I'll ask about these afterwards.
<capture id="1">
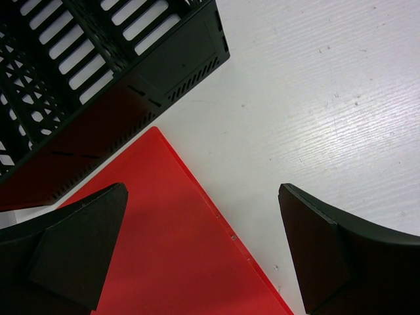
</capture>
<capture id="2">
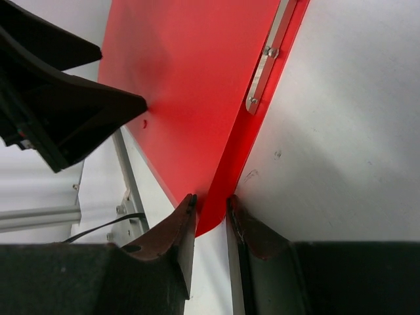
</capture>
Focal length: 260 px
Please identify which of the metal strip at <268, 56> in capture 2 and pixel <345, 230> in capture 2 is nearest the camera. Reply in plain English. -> Pixel <345, 230> in capture 2 is nearer the lens.
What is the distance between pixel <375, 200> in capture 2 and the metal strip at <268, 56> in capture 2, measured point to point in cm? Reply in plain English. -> They're about 7.5 cm apart.
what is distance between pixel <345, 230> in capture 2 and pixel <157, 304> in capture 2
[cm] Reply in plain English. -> Around 7.2 cm.
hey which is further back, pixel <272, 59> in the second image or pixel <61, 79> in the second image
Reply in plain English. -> pixel <61, 79> in the second image
